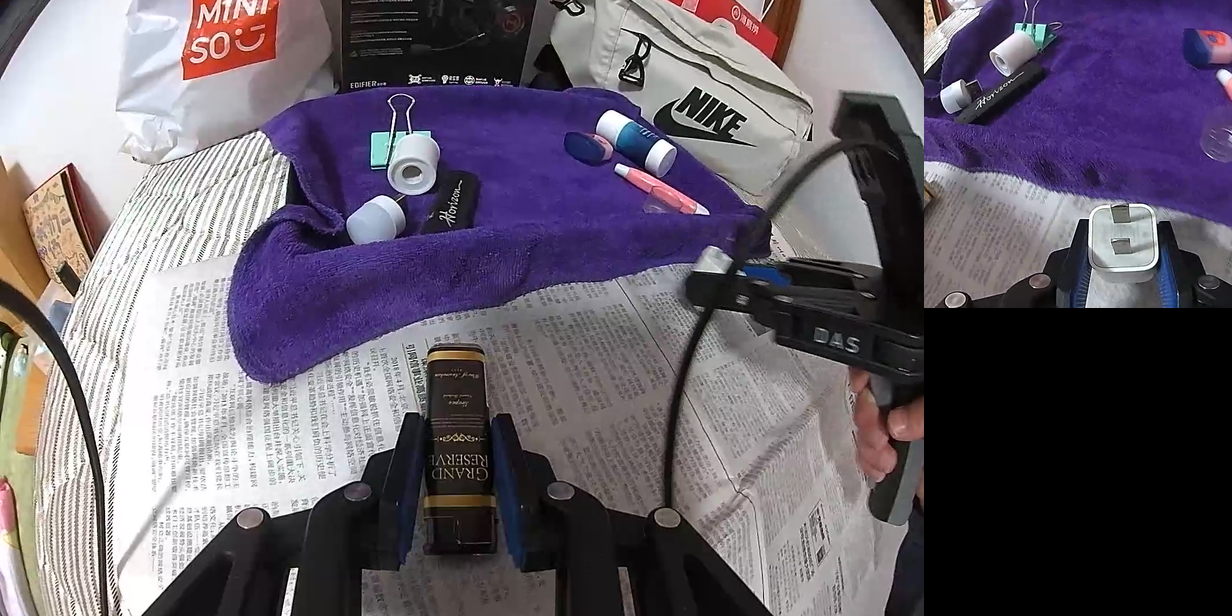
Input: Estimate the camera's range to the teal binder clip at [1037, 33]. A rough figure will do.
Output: ~236 mm
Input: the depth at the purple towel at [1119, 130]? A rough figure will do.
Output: ~168 mm
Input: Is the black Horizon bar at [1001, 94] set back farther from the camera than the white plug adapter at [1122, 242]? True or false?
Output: true
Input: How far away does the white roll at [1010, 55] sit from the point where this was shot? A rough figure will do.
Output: ~214 mm
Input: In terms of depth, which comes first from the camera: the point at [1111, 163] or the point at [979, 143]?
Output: the point at [1111, 163]
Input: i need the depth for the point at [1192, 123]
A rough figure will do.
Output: ~158 mm
